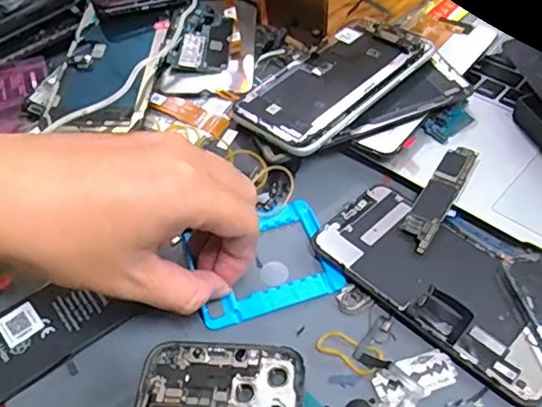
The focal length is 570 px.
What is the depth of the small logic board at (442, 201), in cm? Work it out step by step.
Edge pixels: (474, 152), (416, 253)
Physical span ≈ 7.2 cm
Span in pixels = sqrt((474 - 416)^2 + (253 - 152)^2) = 116 px
Distance = focal length * physical span / span in pixels = 570 * 7.2 / 116 = 35.4 cm
